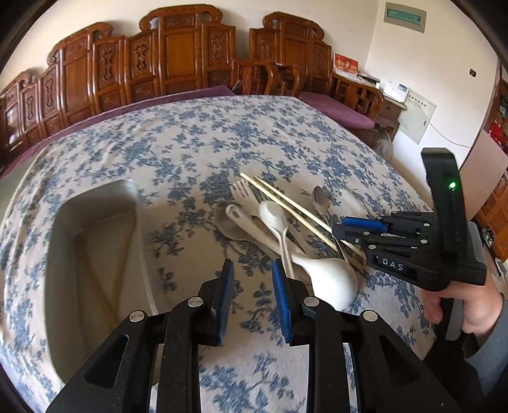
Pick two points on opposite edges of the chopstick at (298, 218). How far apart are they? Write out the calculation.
True size ≈ 15.6 cm
Edge pixels: (241, 172), (336, 248)
Apparent size = √((336 - 241)² + (248 - 172)²) = 122 px
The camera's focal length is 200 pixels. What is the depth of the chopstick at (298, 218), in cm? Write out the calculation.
Distance from the camera = focal length · true size / apparent size = 200 · 15.6 / 122 = 25.6 cm
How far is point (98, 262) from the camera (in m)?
0.170
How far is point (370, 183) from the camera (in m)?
0.328
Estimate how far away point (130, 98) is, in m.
0.847
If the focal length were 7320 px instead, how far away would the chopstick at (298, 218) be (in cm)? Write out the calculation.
Distance from the camera = focal length · true size / apparent size = 7320 · 15.6 / 122 = 936.0 cm
